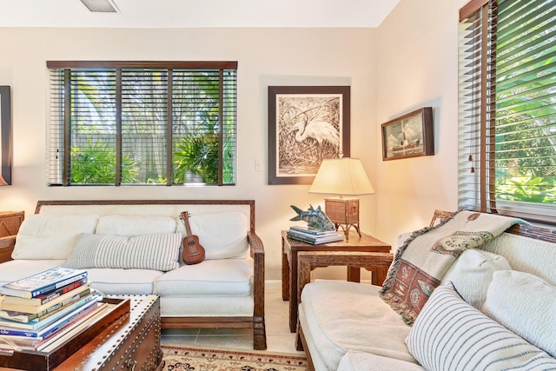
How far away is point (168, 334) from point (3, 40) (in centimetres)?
305

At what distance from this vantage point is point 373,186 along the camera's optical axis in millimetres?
2918

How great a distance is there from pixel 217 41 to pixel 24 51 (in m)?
1.79

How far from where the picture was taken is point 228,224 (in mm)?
2453

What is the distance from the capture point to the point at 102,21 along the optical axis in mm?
2695

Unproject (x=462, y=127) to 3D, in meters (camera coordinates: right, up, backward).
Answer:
(1.09, 0.34, -1.77)

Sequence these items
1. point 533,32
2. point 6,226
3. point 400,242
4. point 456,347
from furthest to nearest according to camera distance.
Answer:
1. point 6,226
2. point 400,242
3. point 533,32
4. point 456,347

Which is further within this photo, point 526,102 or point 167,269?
point 167,269

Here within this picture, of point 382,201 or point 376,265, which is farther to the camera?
point 382,201

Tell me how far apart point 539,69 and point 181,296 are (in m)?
2.21

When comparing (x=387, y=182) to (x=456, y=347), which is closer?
(x=456, y=347)

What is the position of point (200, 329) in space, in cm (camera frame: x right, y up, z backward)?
(-56, -103, -215)

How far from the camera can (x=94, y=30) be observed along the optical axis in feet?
9.20

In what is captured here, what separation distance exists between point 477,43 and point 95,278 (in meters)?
2.66

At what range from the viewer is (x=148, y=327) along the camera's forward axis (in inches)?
56.2

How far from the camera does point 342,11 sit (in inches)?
102

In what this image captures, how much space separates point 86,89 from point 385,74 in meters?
2.81

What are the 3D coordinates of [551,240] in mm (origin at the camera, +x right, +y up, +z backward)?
(1043, -209, -1146)

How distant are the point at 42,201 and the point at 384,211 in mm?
3127

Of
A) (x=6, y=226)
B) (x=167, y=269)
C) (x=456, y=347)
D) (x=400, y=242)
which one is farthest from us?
(x=6, y=226)

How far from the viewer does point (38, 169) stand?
2.81 metres

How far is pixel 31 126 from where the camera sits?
9.18 ft

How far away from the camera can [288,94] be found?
284cm
